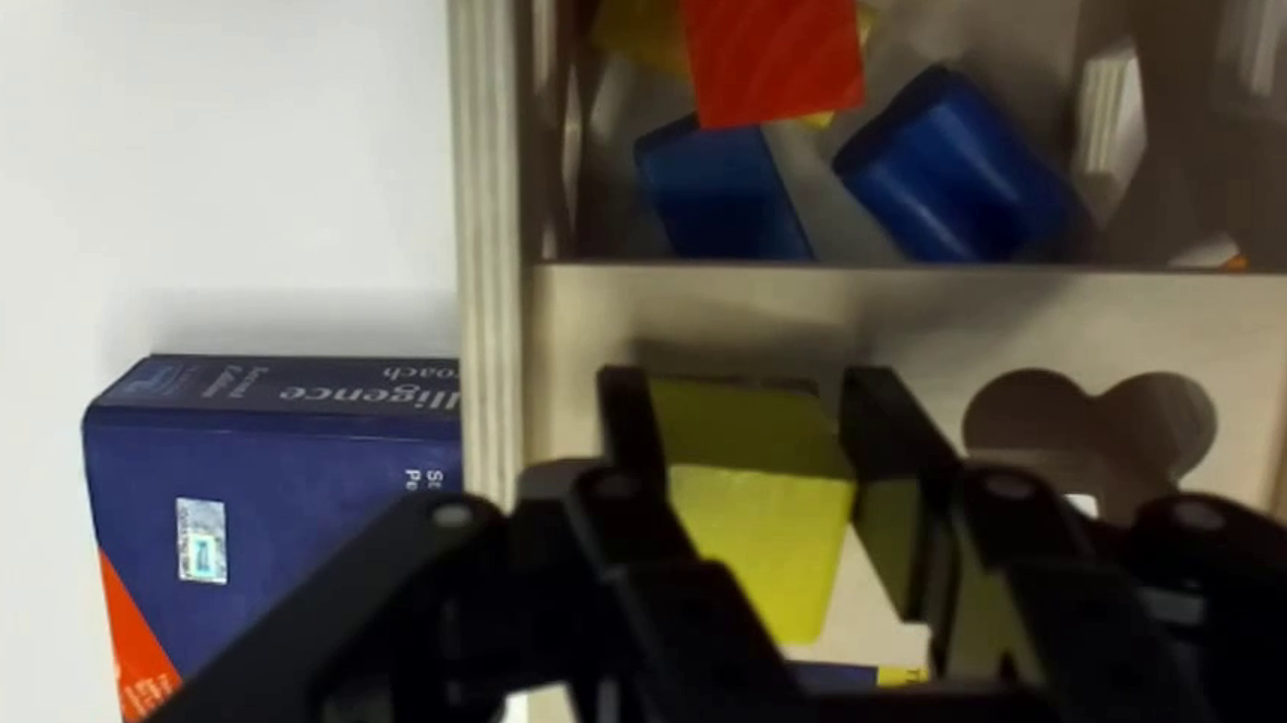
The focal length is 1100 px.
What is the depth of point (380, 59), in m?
0.30
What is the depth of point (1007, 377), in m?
0.18
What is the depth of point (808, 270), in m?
0.18
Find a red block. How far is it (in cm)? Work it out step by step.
Pixel: (768, 2)
Edge pixels: (688, 48), (856, 19)
Span in the image = √((856 − 688)² + (48 − 19)²) = 170 px
Real span ≈ 2.9 cm
Distance = focal length × real span ÷ span in the image = 1100 × 2.9 ÷ 170 = 18.8 cm
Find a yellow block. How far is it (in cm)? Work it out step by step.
Pixel: (754, 463)
Edge pixels: (742, 387), (789, 643)
Span in the image = √((789 − 742)² + (643 − 387)²) = 260 px
Real span ≈ 3.9 cm
Distance = focal length × real span ÷ span in the image = 1100 × 3.9 ÷ 260 = 16.5 cm
